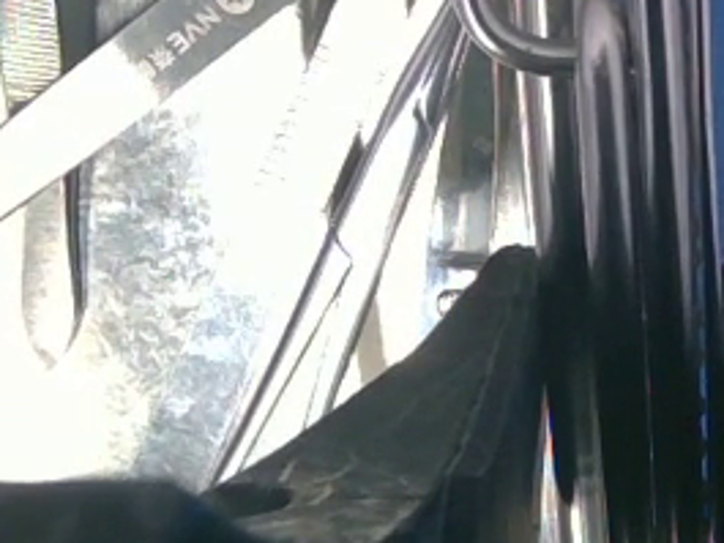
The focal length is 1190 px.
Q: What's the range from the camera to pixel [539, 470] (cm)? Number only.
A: 12.7
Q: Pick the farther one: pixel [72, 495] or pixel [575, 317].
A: pixel [575, 317]
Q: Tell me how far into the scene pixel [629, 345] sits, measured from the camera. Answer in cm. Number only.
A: 12.4
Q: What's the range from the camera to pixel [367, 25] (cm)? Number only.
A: 15.6
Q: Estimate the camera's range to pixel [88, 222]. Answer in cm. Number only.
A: 17.4
